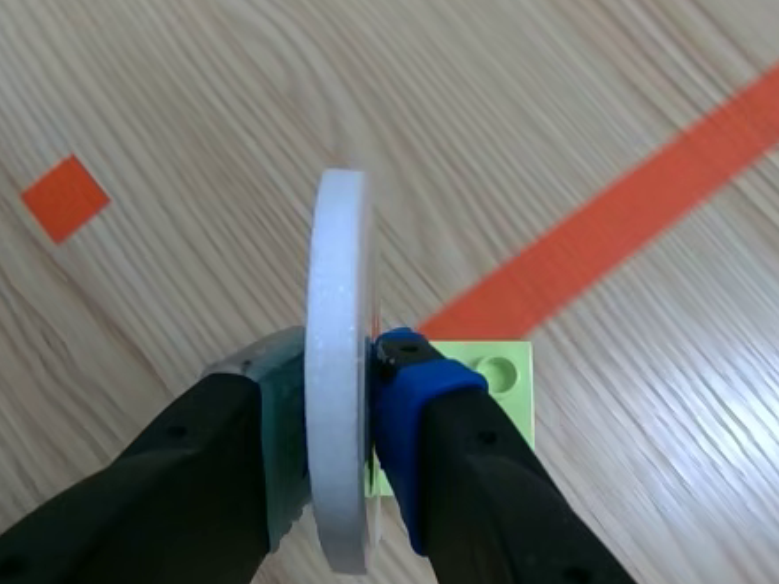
Determine the physical width of the small red square. No need to be exact.
around 2 cm
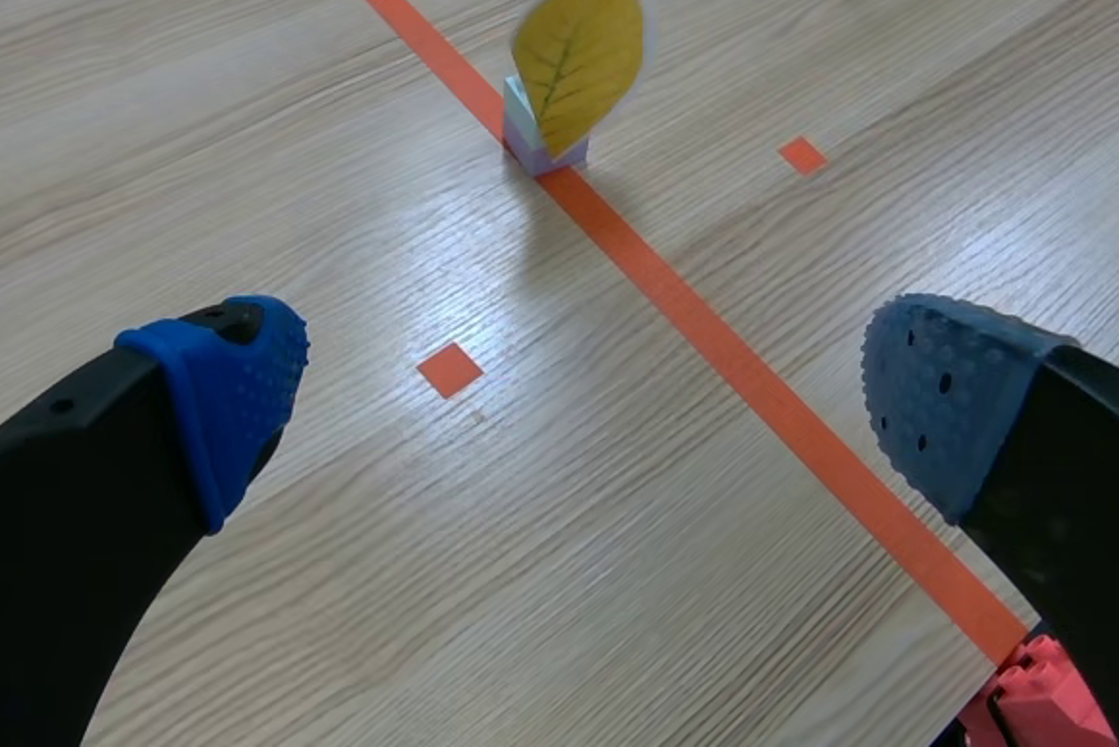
Determine the physical width of the yellow leaf. No need to be exact.
around 6 cm
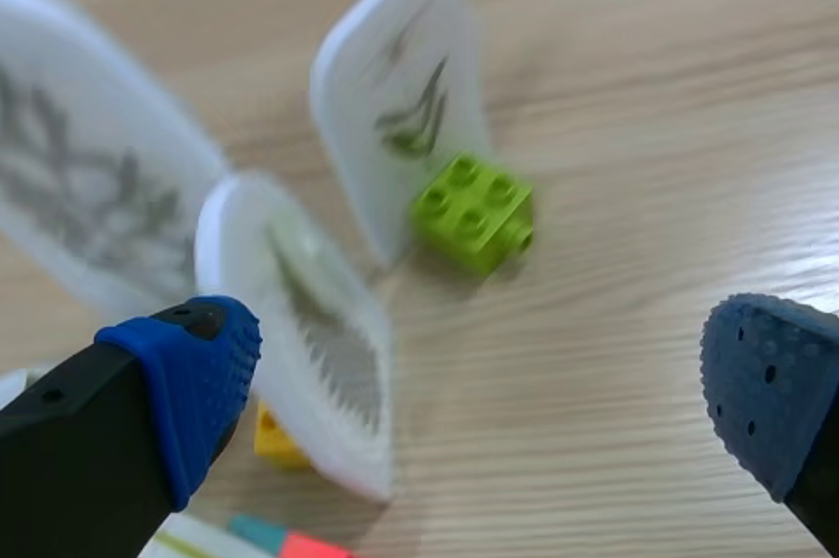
Determine the physical width of the green brick. No need to be exact.
around 4 cm
